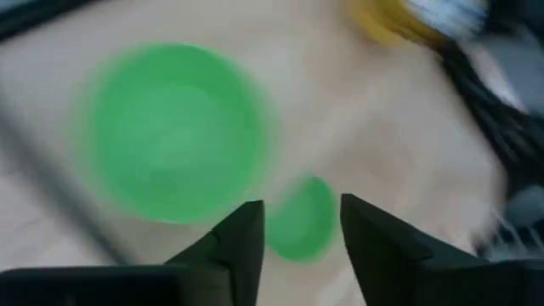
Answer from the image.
the green bowl located at (301, 224) target offset from the fingertips	right 2.8 centimeters, down 17.7 centimeters, forward 24.8 centimeters
